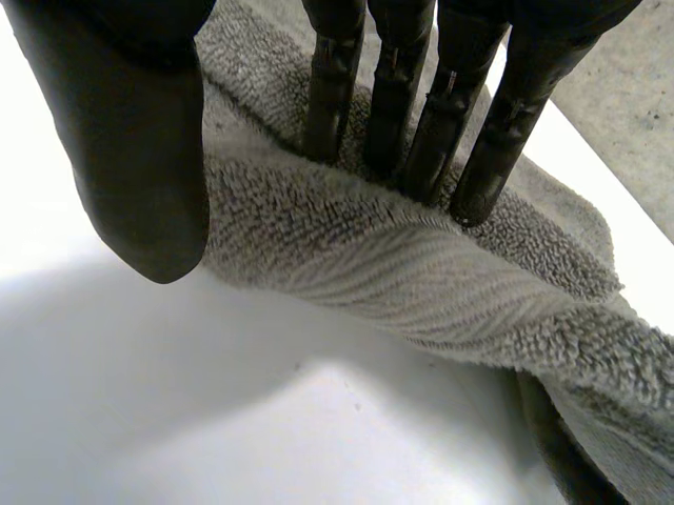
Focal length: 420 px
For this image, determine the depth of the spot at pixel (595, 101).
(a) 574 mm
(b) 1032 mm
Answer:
a
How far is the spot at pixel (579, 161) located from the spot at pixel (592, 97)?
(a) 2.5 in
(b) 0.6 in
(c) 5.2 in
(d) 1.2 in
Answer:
c
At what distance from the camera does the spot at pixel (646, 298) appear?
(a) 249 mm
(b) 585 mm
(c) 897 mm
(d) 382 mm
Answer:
d
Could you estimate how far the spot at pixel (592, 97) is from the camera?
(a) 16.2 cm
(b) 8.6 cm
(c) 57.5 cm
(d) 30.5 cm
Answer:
c
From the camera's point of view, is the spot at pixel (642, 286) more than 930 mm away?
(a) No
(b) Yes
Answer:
a
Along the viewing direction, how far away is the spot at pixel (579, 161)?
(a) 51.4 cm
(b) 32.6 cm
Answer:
a
